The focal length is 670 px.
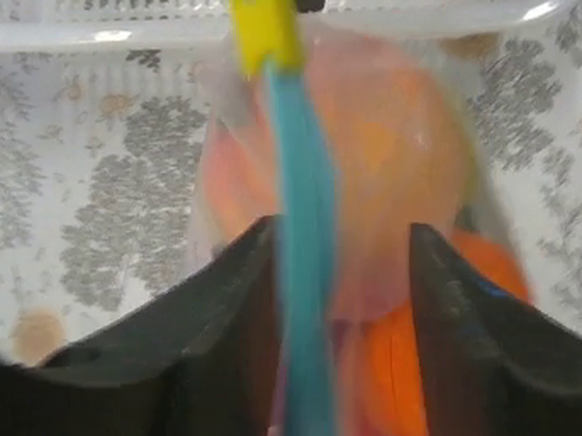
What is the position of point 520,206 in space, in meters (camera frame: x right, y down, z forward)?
(0.131, -0.007, 0.372)

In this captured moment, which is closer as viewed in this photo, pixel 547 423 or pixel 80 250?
pixel 547 423

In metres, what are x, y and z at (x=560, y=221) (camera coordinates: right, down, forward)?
(0.154, 0.002, 0.368)

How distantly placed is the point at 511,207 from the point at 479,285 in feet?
0.943

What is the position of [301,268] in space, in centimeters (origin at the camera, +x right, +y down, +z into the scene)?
(0.2, 1.0, 13.5)

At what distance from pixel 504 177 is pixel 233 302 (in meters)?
0.309

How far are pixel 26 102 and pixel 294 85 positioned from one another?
1.126ft

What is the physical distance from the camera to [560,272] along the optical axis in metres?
0.365

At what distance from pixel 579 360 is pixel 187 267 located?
0.330 meters

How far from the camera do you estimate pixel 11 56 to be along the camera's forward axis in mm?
425

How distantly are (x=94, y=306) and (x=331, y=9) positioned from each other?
0.734 ft

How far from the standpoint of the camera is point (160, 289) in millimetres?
393

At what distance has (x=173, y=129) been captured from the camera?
404 mm

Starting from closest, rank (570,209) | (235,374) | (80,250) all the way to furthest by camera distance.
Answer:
(235,374) → (570,209) → (80,250)

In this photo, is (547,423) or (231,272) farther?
(231,272)

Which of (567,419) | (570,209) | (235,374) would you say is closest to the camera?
(567,419)

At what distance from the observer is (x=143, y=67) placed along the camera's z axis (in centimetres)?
41.2

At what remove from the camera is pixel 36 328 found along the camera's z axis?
1.311 ft

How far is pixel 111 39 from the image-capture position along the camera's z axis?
0.993 feet

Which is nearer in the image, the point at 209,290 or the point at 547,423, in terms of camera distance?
the point at 547,423

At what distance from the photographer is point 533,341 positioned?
0.081 m

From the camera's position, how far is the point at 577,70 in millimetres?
377

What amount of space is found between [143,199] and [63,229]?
0.050 metres
